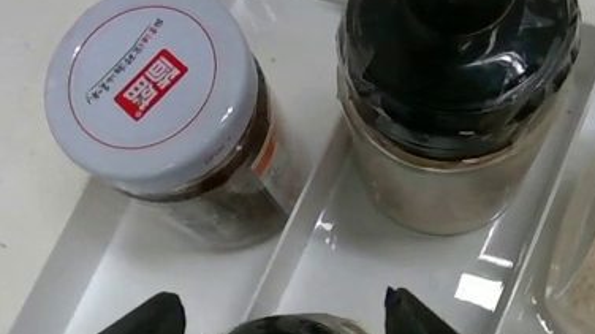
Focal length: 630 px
lateral move to align with the white-capped jar at (160, 106): 0.03 meters to the left
fingertips to the white-capped jar at (160, 106) along approach axis: 0.05 meters
